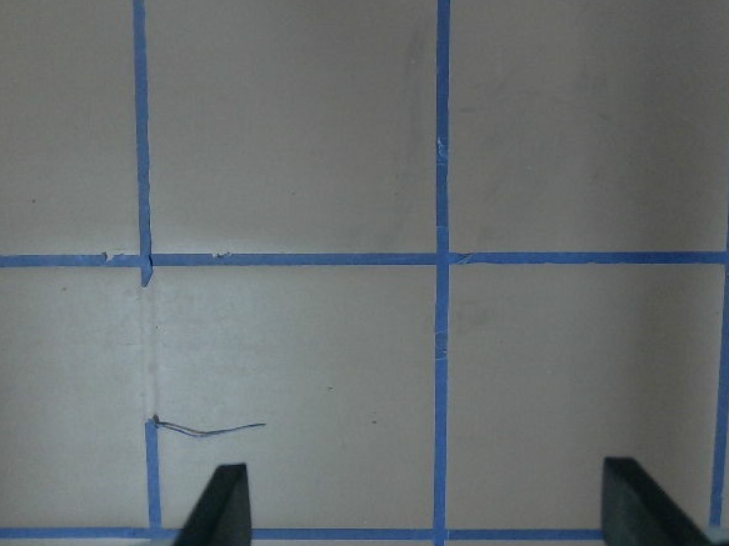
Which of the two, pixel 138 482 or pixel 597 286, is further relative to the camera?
pixel 138 482

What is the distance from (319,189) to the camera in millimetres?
477

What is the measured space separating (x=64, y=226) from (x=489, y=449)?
40.3 centimetres

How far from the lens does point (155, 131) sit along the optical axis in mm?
476

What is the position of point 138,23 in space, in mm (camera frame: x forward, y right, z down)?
(467, -181, -201)

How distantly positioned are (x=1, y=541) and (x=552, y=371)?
0.50 m

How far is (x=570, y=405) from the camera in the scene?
0.49 m

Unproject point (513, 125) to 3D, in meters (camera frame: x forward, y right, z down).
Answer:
(0.466, 0.120, -0.119)

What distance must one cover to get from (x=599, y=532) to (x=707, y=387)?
15.5 cm

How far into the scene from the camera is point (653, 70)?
457 mm

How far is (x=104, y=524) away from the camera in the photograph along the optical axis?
0.52 meters

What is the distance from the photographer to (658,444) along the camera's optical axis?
0.49 meters

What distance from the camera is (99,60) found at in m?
0.47

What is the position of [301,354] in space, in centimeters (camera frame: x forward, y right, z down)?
(49.3, -5.3, 6.8)

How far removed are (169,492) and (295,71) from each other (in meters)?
0.37

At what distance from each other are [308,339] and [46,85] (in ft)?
0.97

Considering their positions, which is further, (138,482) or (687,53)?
(138,482)

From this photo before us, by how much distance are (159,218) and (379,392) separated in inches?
9.22

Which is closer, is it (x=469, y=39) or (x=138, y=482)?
(x=469, y=39)

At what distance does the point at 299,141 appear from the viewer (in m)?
0.47

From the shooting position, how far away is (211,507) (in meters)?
0.12
